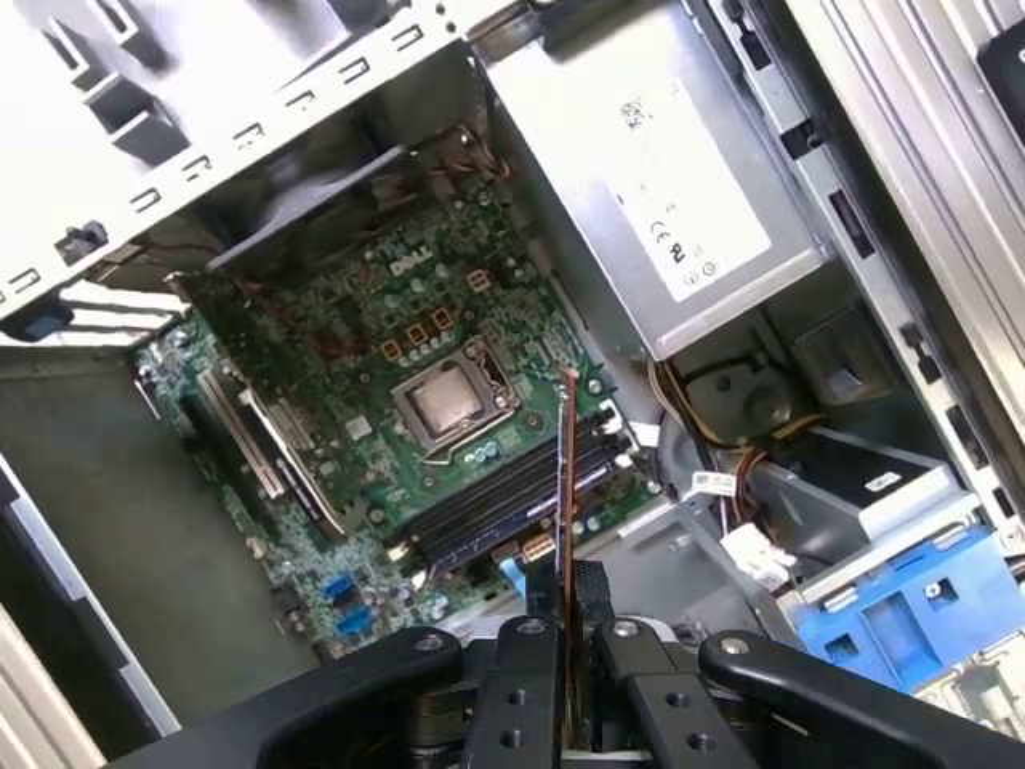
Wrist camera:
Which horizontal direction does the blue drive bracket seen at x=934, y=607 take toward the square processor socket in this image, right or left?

left

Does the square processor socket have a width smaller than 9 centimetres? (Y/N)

Y.

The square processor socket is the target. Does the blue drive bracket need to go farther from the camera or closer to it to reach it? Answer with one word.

farther

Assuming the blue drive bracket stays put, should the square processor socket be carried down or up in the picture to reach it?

down

